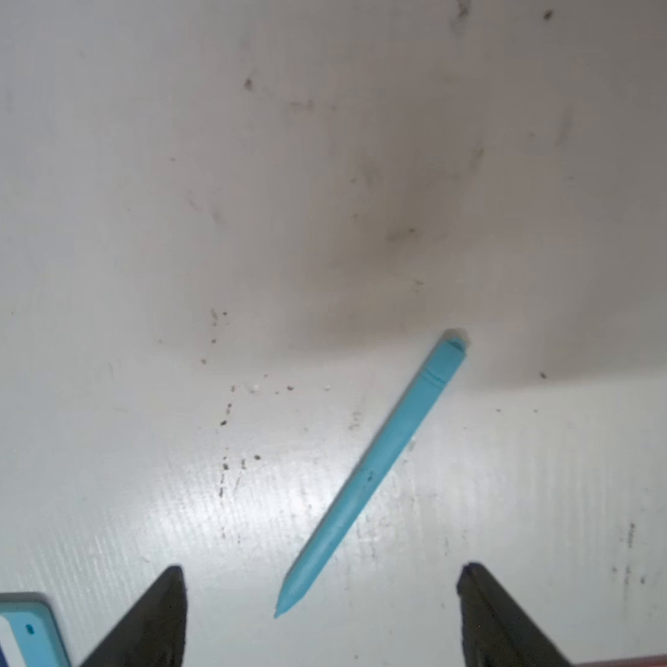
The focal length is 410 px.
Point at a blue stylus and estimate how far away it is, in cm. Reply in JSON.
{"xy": [440, 367], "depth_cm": 12.7}
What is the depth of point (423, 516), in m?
0.142
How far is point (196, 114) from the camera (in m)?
0.117
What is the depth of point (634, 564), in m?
0.139
